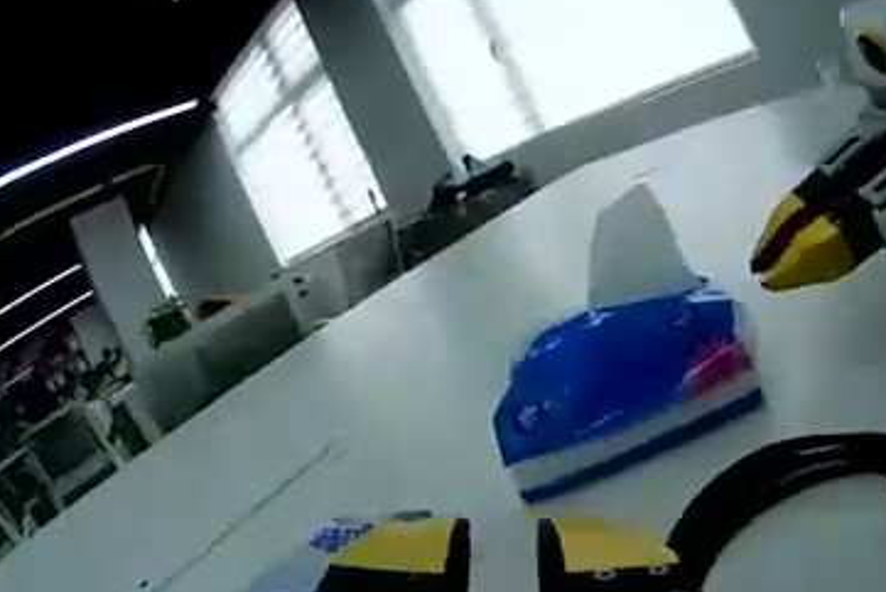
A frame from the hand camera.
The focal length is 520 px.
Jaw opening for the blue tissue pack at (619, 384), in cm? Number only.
8
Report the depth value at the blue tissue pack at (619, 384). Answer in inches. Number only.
10
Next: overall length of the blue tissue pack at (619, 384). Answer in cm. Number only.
13
